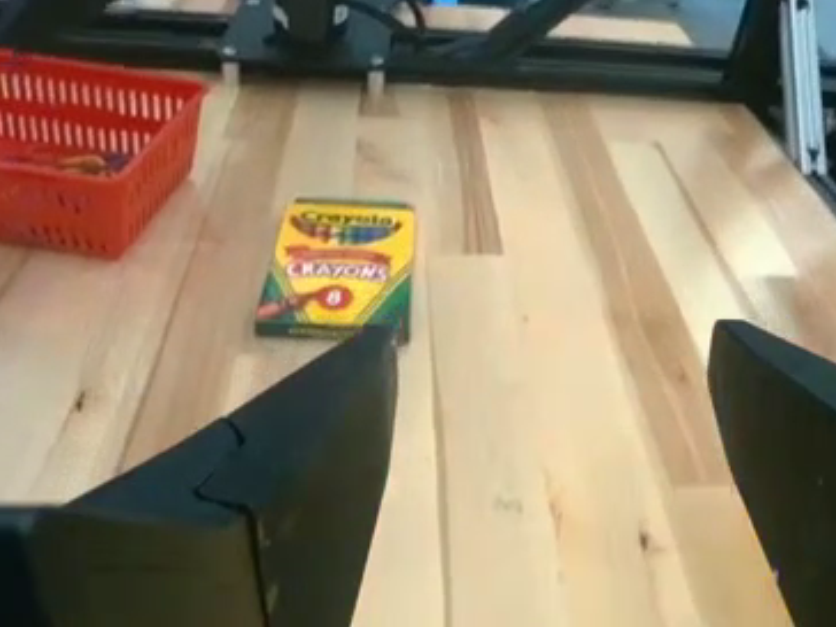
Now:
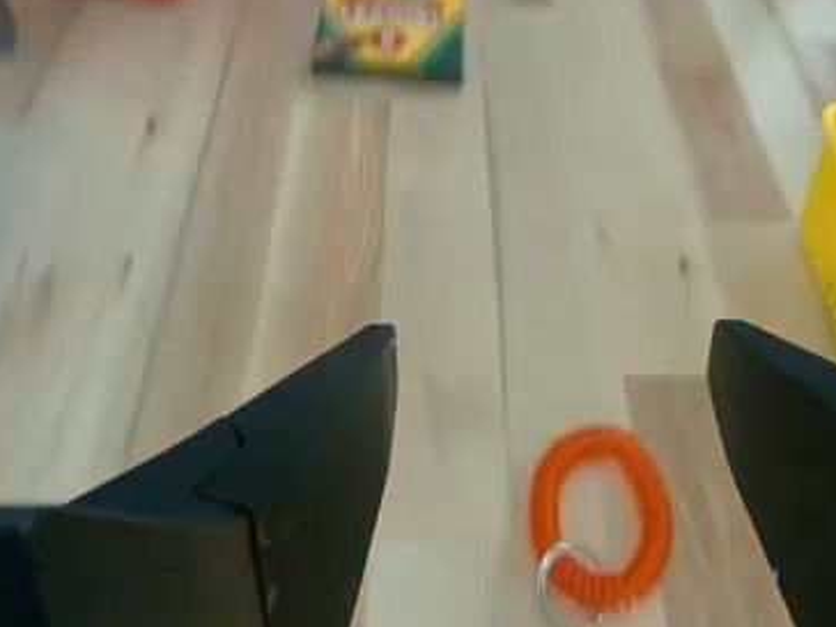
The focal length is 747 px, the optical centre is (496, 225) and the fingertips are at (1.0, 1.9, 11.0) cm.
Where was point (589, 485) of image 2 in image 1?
out of view
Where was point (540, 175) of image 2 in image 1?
[489, 438]
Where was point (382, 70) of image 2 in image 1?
[327, 329]
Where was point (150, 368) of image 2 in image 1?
out of view
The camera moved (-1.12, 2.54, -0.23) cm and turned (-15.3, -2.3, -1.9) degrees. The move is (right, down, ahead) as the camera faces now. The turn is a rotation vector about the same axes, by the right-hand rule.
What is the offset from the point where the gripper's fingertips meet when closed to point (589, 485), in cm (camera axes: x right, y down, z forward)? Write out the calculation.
Match in image 1: out of view, so can't triangulate
Depth by eye ≈ 24.0 cm
Right of the camera = (x - centre x) · depth / focal length = (589 - 496) · 24.0 / 747 = 3.0 cm
Down from the camera = (y - centre y) · depth / focal length = (485 - 225) · 24.0 / 747 = 8.4 cm
From the fingertips = (right, down, depth) - fingertips = (3.0, 8.4, 24.0) - (1.0, 1.9, 11.0) = (2.0, 6.5, 13.0) cm
Would closing now pinch that exact spot? no
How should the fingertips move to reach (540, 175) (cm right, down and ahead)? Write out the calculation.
Match in image 1: (489, 438)
Lens distortion: small
With the camera's turn undone = (489, 438) rotated by (15.3, 2.3, 1.9) degrees = (515, 233)
Shift in y = 233 - 175 = 58 px
Pixels from centre = 233 - 225 = 8 px
Depth = (focal length · move down - pixels from centre · move ahead) / shift = (747 · 2.54 - 8 · (-0.23)) / 58 = (1897.38 - (-1.84)) / 58 = 1899.22 / 58 = 32.7 cm
Right of the camera = (x - centre x) · depth / focal length = (540 - 496) · 32.7 / 747 = 1.9 cm
Down from the camera = (y - centre y) · depth / focal length = (175 - 225) · 32.7 / 747 = -2.2 cm
From the fingertips = (right, down, depth) - fingertips = (1.9, -2.2, 32.7) - (1.0, 1.9, 11.0) = (0.9, -4.1, 21.7) cm
Would closing now pinch that exact spot? no
